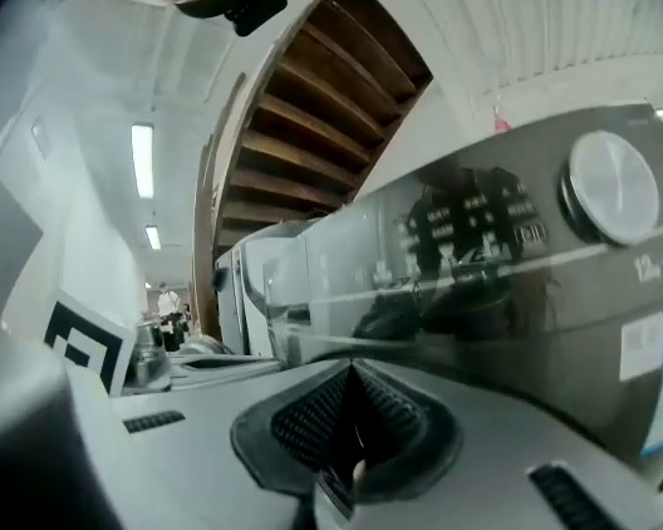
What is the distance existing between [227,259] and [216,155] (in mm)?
1162

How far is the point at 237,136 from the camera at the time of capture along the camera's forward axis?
3.332ft

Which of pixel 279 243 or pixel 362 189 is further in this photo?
pixel 362 189

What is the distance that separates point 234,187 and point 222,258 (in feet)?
2.379

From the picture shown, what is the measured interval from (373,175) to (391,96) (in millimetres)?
766

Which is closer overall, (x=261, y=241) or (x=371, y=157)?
(x=261, y=241)

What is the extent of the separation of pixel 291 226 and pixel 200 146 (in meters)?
1.937

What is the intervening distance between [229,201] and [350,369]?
5.409 ft

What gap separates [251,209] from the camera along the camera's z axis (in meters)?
1.533

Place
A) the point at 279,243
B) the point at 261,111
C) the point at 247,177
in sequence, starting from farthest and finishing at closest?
the point at 247,177 > the point at 261,111 > the point at 279,243

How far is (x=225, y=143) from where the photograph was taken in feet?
4.127

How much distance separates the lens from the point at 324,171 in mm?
1558

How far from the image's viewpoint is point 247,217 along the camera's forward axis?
1503 mm

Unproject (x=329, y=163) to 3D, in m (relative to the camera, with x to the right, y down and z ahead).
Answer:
(-0.030, -0.922, 1.617)

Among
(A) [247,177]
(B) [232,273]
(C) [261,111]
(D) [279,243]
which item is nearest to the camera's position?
(D) [279,243]

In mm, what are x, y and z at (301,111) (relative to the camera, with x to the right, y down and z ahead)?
(-236, -1105, 1154)

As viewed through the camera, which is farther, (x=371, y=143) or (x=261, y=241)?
(x=371, y=143)

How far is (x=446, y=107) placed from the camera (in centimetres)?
119.1

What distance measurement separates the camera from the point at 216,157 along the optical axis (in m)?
1.391

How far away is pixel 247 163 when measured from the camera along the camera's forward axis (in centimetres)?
127.8

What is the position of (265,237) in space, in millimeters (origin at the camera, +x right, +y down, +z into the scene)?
(-242, -99, 680)

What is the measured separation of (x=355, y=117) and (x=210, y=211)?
1.460 metres

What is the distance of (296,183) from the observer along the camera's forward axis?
161.2 centimetres
